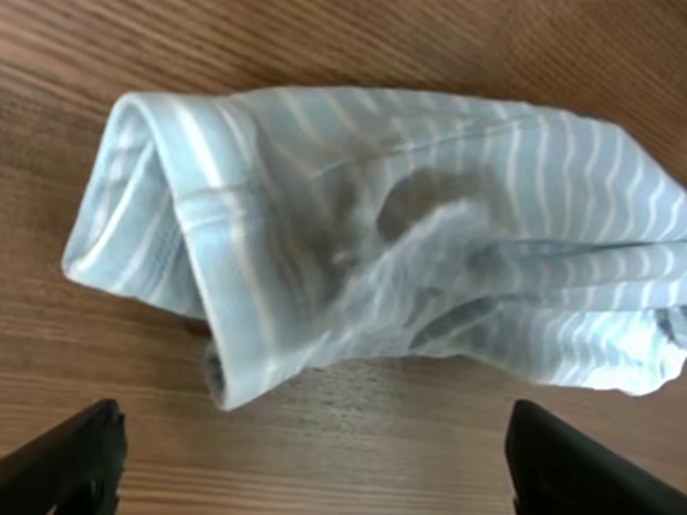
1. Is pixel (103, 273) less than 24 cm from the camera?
yes
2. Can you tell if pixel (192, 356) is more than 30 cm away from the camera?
no
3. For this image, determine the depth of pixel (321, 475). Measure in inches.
Approximately 8.4 in.
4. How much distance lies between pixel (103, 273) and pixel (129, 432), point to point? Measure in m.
Estimated: 0.076 m.
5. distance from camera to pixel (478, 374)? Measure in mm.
Around 215 mm.
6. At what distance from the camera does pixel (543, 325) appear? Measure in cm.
Maybe 19.5 cm.
